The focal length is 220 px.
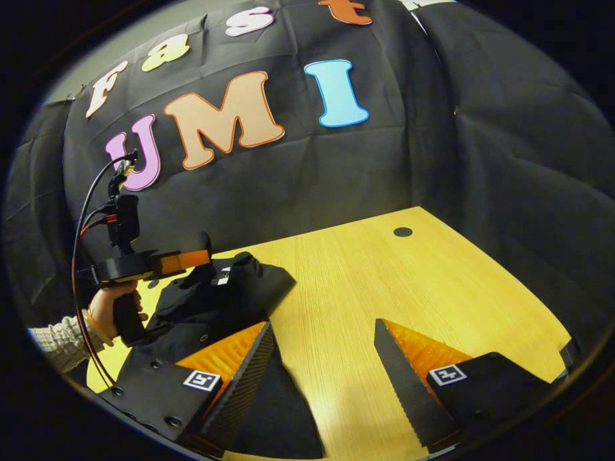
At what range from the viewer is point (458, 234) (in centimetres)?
46.7

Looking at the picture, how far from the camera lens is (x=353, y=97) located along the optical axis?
0.567 meters

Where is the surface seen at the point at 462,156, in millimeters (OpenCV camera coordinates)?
(614, -357, 680)

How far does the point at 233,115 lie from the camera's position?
56.3 cm

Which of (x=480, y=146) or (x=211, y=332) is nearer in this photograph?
(x=211, y=332)

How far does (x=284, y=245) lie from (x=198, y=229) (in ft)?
1.087

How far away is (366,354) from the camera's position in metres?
0.252

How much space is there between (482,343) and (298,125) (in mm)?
735

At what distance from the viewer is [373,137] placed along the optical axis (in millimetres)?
621

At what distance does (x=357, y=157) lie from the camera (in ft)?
2.129

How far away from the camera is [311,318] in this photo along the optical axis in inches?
13.47

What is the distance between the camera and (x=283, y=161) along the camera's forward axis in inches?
25.37

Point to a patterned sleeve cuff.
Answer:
(56,344)

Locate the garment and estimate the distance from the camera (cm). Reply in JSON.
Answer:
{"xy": [220, 301], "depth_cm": 39.6}

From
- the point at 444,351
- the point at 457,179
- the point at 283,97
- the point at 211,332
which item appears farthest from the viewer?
the point at 457,179

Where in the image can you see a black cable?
[75, 242]

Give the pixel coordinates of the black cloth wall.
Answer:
(494, 155)

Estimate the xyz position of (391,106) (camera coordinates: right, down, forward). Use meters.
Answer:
(0.263, -0.466, 0.575)

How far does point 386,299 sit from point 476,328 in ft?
0.563

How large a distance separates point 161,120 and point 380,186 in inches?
31.47

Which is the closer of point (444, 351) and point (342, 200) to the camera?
point (444, 351)
